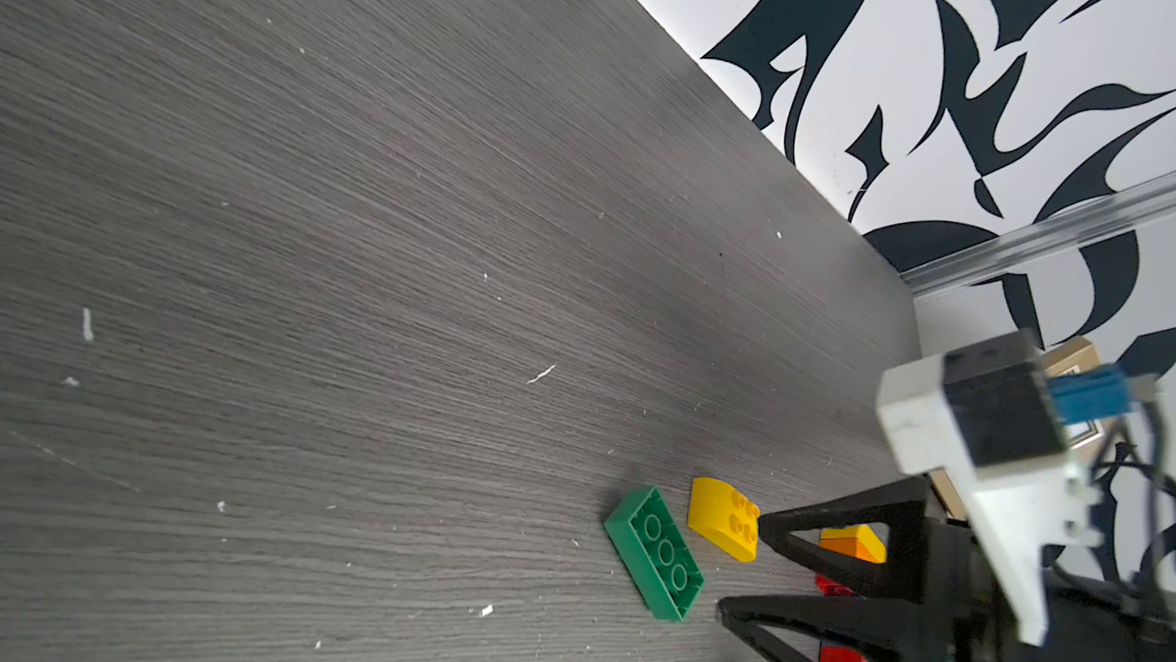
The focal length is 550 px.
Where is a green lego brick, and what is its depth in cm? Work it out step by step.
Pixel: (641, 527)
Endpoints: (625, 497), (687, 612)
Size in pixels = √((687 - 625)² + (612 - 497)²) = 131 px
Physical size ≈ 6.9 cm
Distance = focal length × physical size / size in pixels = 550 × 6.9 / 131 = 29.0 cm
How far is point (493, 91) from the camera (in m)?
0.321
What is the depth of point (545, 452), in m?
0.286
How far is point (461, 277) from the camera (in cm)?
27.5
